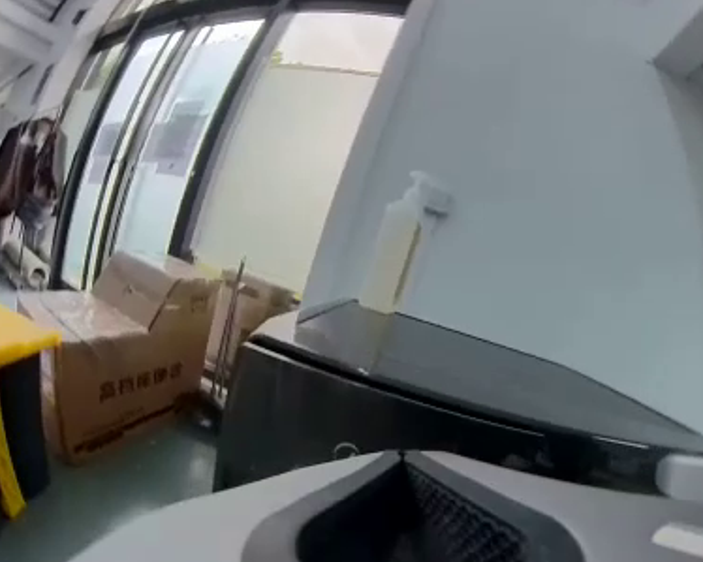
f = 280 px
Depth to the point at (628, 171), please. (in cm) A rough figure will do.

It's about 76 cm away.

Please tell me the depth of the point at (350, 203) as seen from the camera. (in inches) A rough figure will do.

The point at (350, 203) sits about 39 in away.

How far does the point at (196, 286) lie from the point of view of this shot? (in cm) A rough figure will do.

Approximately 113 cm.

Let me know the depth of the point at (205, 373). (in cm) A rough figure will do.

About 144 cm from the camera.

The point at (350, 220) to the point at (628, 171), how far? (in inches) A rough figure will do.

Just about 43 in.

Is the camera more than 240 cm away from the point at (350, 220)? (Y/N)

N

